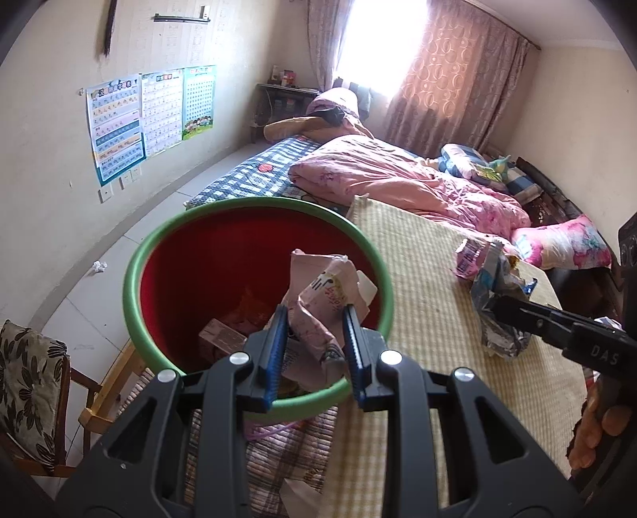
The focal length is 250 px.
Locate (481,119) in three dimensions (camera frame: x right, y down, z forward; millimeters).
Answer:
(1835, -1457, 2006)

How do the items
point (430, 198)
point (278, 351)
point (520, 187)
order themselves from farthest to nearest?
point (520, 187) → point (430, 198) → point (278, 351)

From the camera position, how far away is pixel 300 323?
10.3 centimetres

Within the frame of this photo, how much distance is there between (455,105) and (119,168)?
3093 millimetres

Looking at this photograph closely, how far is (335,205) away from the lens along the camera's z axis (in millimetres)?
1031

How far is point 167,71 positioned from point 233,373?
69.90 inches

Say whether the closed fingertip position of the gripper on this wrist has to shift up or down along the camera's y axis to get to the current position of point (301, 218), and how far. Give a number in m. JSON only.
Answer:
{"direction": "up", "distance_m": 0.073}

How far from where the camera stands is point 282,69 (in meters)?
2.308

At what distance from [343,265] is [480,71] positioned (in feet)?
10.077

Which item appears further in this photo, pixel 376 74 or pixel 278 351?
pixel 376 74

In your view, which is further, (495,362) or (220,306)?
(220,306)

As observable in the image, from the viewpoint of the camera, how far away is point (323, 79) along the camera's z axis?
89.41 inches

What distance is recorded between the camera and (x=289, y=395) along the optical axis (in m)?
0.221

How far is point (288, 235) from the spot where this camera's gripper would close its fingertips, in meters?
0.194

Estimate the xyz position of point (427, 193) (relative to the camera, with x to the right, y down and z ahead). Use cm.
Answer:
(49.7, -25.2, 100.7)

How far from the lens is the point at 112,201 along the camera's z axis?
1078 millimetres

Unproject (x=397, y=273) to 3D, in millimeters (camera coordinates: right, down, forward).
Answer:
(107, 32, 315)

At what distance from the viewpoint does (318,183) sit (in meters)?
1.009

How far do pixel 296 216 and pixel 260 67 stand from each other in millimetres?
2621

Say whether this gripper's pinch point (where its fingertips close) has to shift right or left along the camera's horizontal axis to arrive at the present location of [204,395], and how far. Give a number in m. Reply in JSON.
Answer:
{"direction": "left", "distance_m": 0.033}

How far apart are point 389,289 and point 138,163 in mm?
1659

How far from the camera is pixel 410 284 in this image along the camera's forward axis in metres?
0.305

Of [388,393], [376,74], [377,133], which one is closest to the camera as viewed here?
[388,393]

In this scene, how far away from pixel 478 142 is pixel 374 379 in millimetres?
3048

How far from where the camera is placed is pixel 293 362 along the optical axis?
0.111m

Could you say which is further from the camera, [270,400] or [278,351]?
[278,351]

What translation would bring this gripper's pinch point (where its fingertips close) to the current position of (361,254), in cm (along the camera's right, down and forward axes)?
(4.7, -3.0, 13.0)
